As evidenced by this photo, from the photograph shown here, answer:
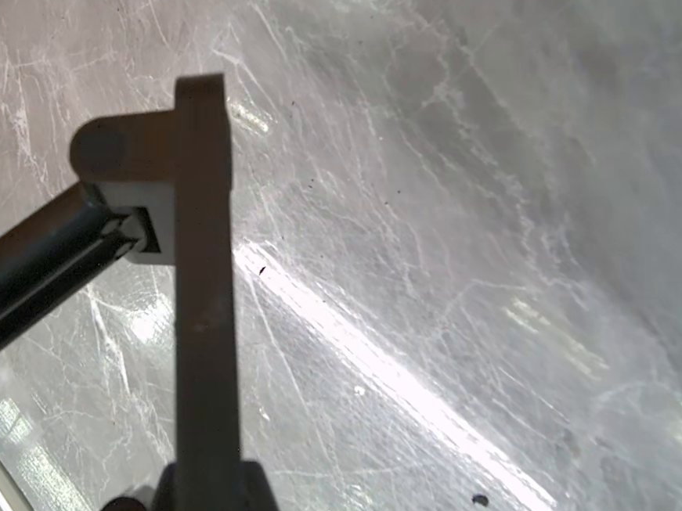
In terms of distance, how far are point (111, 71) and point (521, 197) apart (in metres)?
0.182

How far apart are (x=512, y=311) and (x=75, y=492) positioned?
0.920 ft

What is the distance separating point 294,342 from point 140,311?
88 mm

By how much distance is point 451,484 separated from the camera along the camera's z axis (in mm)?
213

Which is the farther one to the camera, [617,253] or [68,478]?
[68,478]

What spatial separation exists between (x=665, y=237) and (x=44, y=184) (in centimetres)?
27.2

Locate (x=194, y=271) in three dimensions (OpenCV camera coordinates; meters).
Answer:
(-0.021, 0.002, 0.073)

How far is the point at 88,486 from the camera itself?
1.012 feet

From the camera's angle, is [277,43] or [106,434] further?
[106,434]

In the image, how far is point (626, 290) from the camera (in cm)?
17.6

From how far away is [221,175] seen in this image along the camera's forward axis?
0.078 metres

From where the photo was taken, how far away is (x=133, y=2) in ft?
0.706

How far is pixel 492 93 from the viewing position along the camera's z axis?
174 mm

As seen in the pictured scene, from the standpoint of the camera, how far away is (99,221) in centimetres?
10.1

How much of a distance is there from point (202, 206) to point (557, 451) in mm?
159

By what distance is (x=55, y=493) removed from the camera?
327mm

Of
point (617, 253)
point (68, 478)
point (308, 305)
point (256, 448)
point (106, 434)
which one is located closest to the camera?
point (617, 253)

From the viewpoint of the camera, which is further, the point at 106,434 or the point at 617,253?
the point at 106,434

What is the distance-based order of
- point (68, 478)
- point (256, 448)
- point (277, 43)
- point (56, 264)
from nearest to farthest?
point (56, 264) < point (277, 43) < point (256, 448) < point (68, 478)

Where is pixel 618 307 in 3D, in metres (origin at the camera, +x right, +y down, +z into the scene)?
(0.076, 0.012, 0.177)

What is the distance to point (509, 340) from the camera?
0.628 feet

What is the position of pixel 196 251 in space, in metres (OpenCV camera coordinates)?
(-0.021, -0.001, 0.074)

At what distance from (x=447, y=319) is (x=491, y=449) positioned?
0.140ft
